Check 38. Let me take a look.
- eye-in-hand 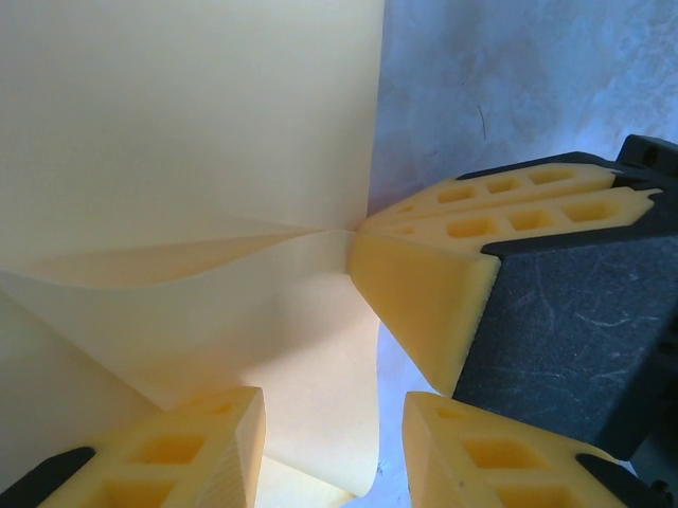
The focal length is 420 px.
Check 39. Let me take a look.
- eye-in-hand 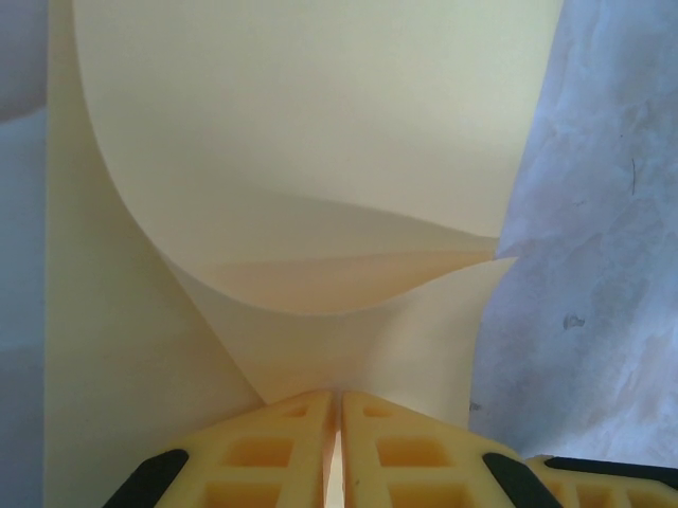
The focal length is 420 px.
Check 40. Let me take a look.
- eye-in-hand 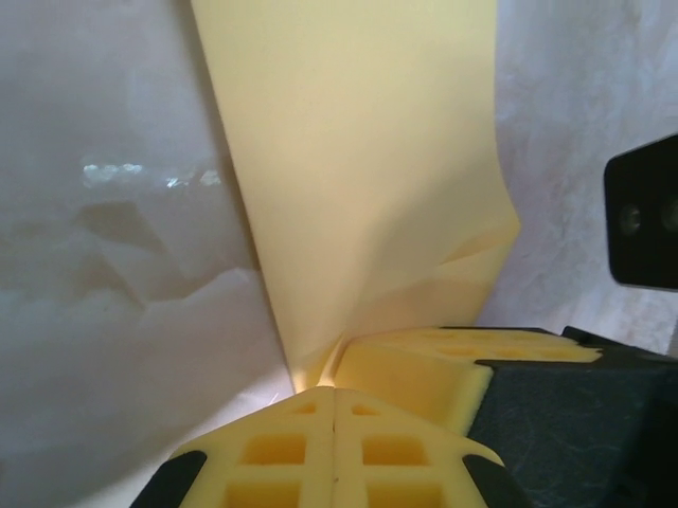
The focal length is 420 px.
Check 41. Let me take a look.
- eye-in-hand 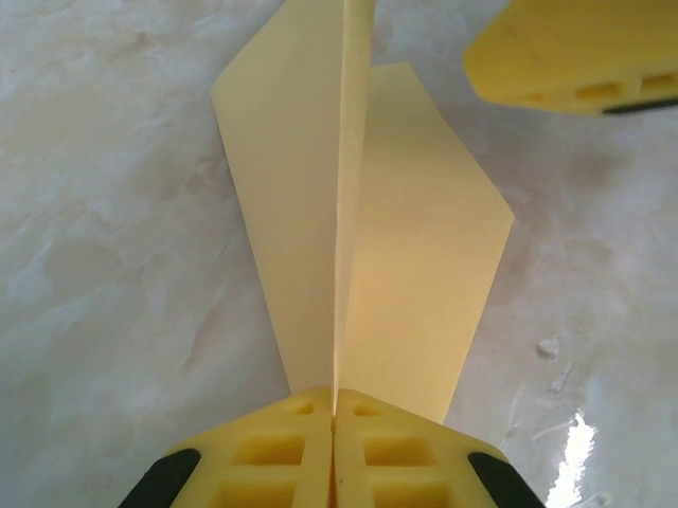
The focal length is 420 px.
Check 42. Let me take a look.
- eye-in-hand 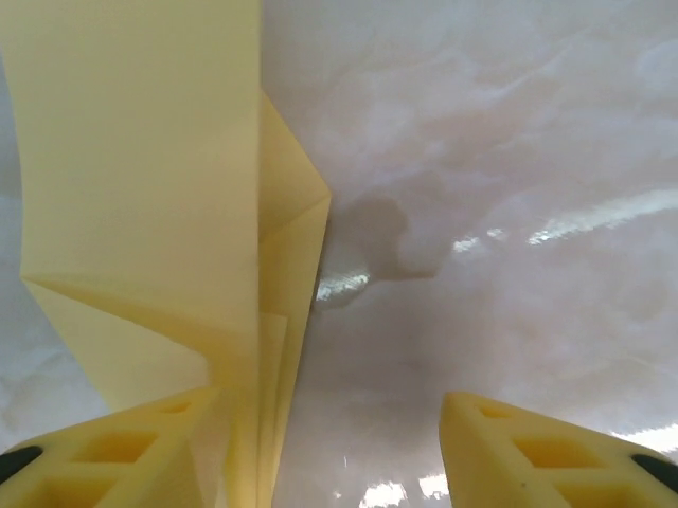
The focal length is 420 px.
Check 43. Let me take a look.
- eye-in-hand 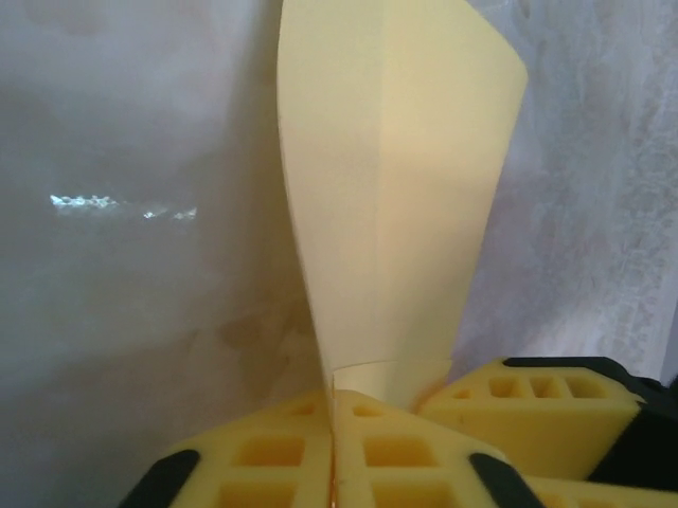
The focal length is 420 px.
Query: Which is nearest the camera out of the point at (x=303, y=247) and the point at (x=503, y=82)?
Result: point at (x=303, y=247)
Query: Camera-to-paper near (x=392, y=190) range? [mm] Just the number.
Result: 112
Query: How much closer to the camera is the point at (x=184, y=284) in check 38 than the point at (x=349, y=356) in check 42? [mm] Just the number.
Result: 42
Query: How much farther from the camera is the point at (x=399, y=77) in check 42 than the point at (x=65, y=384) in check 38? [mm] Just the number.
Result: 45
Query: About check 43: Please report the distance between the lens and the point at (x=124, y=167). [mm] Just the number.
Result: 68
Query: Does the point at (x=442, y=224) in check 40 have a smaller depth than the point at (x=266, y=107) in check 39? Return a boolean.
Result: False
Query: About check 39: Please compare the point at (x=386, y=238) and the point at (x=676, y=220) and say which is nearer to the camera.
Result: point at (x=386, y=238)
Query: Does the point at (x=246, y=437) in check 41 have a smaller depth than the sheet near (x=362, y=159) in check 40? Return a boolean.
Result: True
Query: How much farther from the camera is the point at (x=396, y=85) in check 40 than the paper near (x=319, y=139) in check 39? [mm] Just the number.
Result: 31
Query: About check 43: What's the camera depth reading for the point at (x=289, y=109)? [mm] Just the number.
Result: 86
